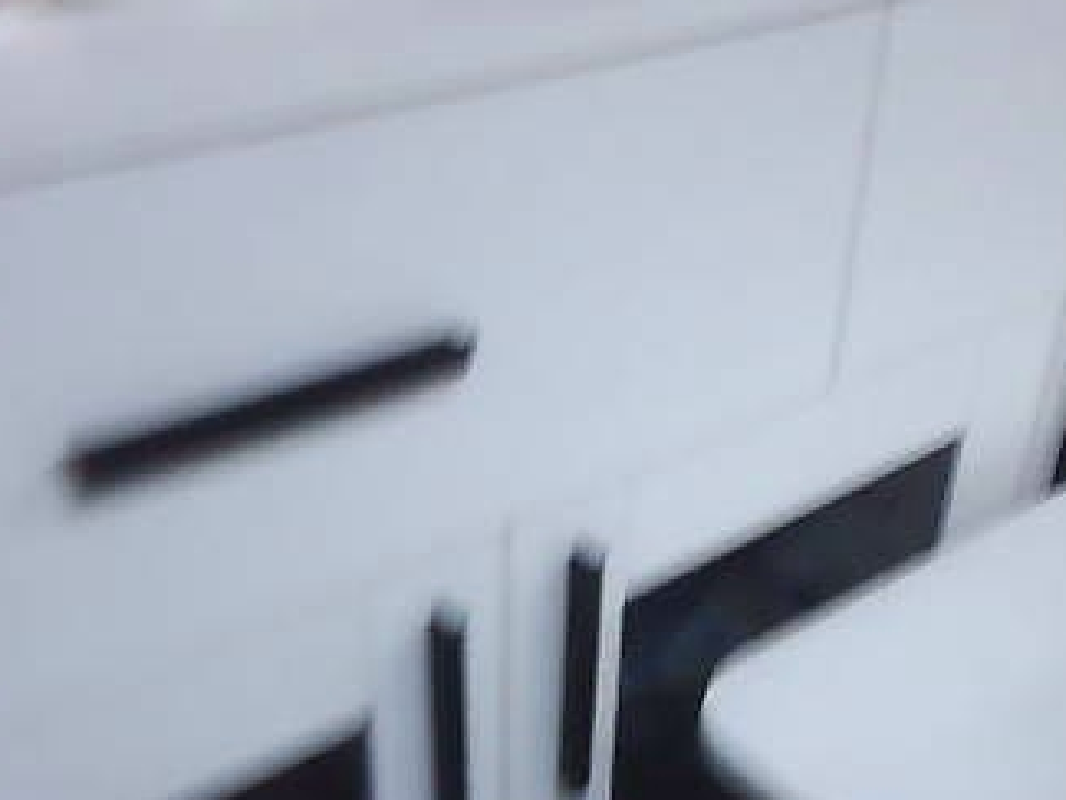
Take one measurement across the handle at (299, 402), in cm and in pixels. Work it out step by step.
Physical span ≈ 14.6 cm
Opposite edges: (71, 475), (473, 347)
Apparent span = √((473 − 71)² + (475 − 347)²) = 422 px
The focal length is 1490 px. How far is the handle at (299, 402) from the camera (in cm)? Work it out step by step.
Depth = focal length × physical span / apparent span = 1490 × 14.6 / 422 = 51.5 cm
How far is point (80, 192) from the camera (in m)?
0.425
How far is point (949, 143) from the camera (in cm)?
69.6
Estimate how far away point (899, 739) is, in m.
0.690
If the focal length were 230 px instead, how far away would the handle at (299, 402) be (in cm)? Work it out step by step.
Depth = focal length × physical span / apparent span = 230 × 14.6 / 422 = 8.0 cm
